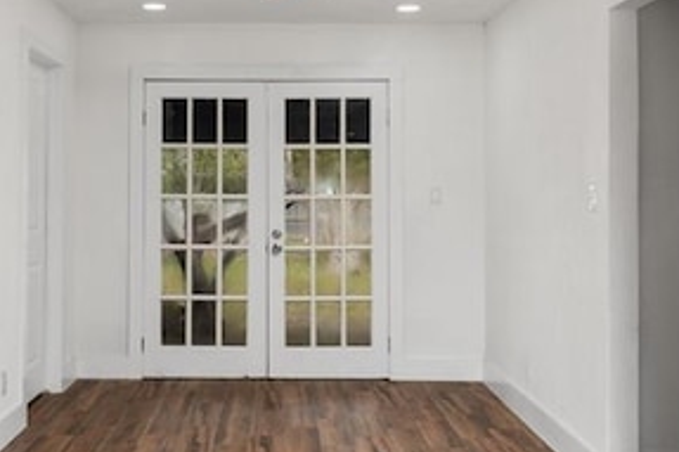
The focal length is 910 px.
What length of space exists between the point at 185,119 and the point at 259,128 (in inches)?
20.0

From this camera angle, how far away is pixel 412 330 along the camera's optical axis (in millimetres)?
6281

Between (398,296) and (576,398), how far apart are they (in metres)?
1.99

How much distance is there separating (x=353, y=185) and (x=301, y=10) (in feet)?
4.21

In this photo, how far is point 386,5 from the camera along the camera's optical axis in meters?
5.52

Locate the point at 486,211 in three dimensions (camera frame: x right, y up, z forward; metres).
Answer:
(0.98, 0.10, 6.23)

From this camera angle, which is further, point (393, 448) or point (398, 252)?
point (398, 252)

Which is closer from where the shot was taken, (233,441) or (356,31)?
(233,441)

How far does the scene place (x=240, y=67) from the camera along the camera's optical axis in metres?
6.10

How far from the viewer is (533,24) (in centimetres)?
505

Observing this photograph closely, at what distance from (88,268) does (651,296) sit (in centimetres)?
364

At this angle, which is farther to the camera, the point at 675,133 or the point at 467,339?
the point at 467,339

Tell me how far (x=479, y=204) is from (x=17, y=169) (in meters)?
3.09

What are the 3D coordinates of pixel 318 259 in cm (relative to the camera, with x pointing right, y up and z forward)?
(-15, -22, 629)

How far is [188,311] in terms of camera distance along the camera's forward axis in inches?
245

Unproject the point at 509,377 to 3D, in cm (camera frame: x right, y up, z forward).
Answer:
(102, -91, 562)

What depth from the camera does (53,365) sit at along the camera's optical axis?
5629mm

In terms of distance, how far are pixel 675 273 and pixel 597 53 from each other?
1.05m

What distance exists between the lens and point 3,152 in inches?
175

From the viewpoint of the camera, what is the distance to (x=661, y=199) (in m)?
4.19

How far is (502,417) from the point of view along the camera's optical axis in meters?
5.31
